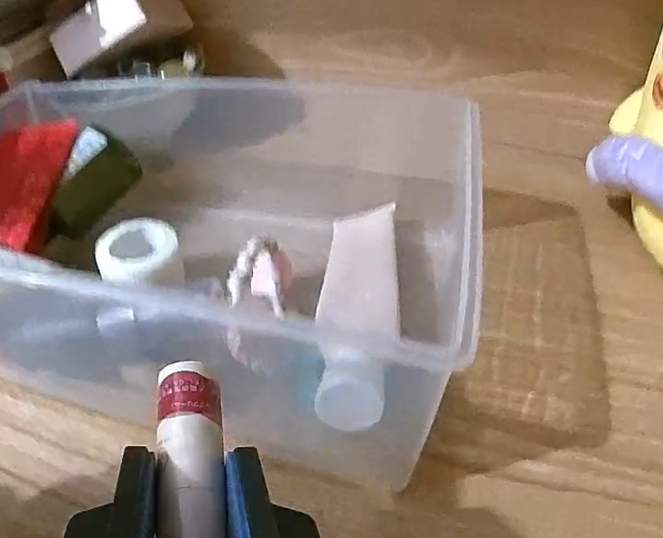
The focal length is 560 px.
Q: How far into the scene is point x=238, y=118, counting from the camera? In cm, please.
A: Around 27.8 centimeters
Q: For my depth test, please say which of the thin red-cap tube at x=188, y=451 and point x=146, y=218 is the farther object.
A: Point x=146, y=218
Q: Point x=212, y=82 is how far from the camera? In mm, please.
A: Around 269 millimeters
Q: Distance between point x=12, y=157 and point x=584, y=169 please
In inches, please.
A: Around 14.1 inches
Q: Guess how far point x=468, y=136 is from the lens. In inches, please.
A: Around 8.9 inches
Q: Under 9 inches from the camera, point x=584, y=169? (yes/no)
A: No
